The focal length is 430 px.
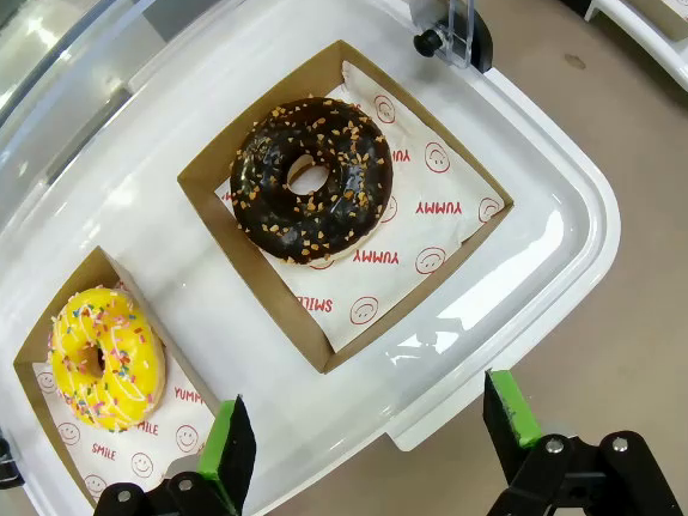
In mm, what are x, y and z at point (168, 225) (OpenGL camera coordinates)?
(-117, 21, -272)

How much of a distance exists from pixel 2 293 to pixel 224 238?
0.245m

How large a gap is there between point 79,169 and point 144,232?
0.279 feet

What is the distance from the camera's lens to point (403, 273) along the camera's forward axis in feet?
0.776

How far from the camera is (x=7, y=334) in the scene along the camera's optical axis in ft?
0.952

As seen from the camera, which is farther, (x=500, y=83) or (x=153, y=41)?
(x=153, y=41)

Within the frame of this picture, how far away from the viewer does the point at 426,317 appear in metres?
0.233

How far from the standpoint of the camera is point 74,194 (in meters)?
0.290

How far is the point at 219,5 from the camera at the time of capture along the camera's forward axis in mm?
268

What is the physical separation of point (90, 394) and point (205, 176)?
155 mm

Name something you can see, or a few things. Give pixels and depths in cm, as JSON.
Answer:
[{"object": "boxed donuts", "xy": [310, 180], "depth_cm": 24.3}, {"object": "white cases", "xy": [554, 252], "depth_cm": 21.8}]

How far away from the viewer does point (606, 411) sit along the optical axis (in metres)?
0.214

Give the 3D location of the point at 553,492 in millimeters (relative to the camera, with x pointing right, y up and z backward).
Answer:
(46, -52, -78)

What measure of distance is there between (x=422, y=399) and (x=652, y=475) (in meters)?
0.139

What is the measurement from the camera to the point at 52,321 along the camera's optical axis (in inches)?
10.04

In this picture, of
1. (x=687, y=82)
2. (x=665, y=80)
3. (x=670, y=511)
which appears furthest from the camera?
(x=665, y=80)

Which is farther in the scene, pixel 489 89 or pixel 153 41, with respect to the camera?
pixel 153 41

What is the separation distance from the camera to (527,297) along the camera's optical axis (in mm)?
216
